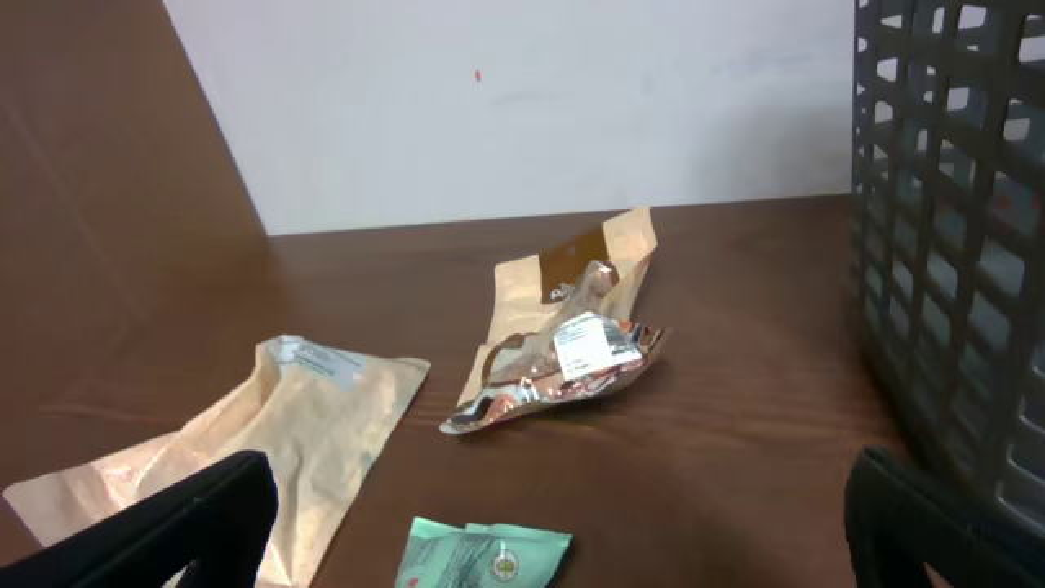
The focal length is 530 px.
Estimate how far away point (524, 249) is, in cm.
57.6
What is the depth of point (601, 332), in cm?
33.6
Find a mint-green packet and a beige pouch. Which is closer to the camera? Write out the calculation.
Mint-green packet: pixel (480, 556), depth ~ 23.2 cm
Beige pouch: pixel (314, 410), depth ~ 34.8 cm
Compare the depths: 23.2 < 34.8
Answer: mint-green packet
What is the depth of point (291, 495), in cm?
31.2
